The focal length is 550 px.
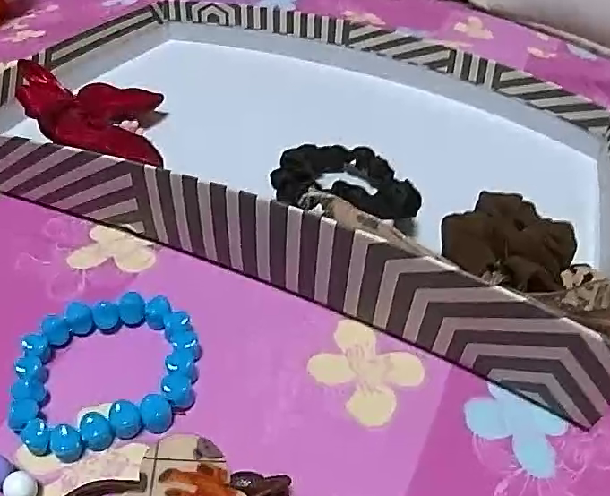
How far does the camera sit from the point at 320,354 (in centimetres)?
17.7

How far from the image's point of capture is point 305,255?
18.1 cm

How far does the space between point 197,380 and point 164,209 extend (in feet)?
0.22

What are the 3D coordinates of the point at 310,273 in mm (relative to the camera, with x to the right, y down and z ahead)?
(2, 8, 185)

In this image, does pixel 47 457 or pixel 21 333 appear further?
pixel 21 333

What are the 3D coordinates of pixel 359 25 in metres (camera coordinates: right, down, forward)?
(0.043, -0.151, 0.352)

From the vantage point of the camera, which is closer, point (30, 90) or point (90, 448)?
point (90, 448)

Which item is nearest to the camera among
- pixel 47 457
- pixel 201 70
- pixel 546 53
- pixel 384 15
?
pixel 47 457

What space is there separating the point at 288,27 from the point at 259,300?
0.25 m

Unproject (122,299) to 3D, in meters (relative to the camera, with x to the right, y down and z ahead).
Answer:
(-0.061, 0.017, 0.178)

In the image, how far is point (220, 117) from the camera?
0.991 ft

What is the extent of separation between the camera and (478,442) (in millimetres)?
157

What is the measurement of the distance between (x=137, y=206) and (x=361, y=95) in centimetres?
18.8

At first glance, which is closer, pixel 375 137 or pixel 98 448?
pixel 98 448

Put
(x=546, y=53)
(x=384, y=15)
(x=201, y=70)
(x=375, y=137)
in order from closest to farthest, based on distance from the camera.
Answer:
(x=375, y=137) < (x=201, y=70) < (x=546, y=53) < (x=384, y=15)

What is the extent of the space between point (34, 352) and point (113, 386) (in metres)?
0.03

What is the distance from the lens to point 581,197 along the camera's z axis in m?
0.28

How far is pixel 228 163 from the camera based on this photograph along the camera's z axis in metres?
0.26

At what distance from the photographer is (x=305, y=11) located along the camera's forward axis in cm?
52.2

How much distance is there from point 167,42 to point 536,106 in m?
0.27

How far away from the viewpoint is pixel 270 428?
6.00 inches

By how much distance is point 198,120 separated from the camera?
0.979 feet

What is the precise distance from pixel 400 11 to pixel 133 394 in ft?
1.80
